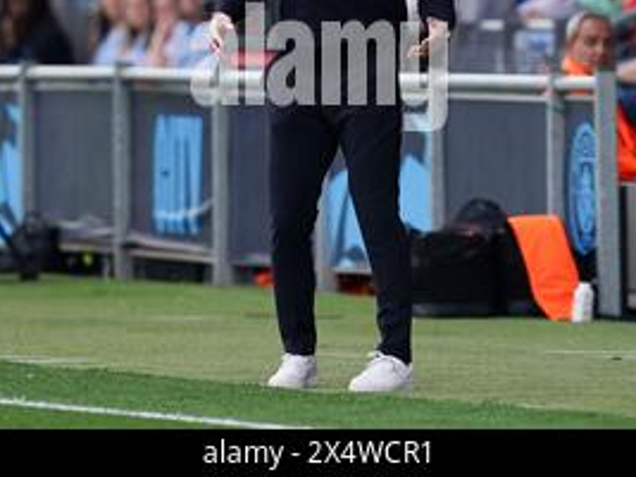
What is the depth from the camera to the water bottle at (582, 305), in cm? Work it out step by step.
Edge pixels: (583, 281), (582, 323)
True span across the view ≈ 19.9 cm
Apparent span = √((583 − 582)² + (323 − 281)²) = 42 px
Focal length ≈ 3390 px
Distance = focal length × true span ÷ apparent span = 3390 × 19.9 ÷ 42 = 1606.2 cm
